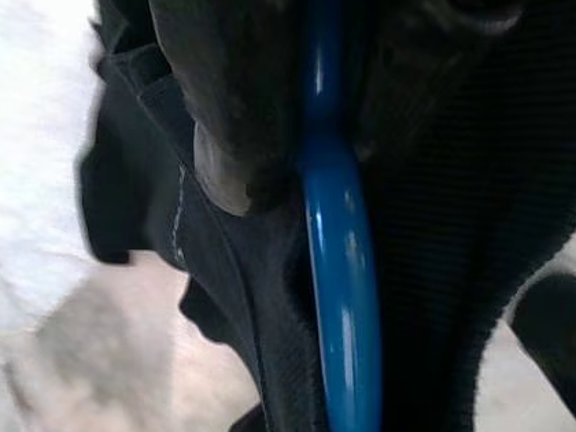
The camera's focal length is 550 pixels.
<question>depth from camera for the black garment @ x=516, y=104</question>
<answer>0.074 m</answer>
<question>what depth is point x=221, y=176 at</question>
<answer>0.080 m</answer>
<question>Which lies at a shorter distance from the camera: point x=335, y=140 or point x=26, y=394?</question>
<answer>Point x=335, y=140</answer>
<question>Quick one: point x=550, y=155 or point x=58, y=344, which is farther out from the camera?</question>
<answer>Point x=58, y=344</answer>
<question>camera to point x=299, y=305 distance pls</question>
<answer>0.081 m</answer>
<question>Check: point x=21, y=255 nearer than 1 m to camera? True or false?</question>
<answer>True</answer>
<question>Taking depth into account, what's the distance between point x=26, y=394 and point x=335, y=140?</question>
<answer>0.706 m</answer>
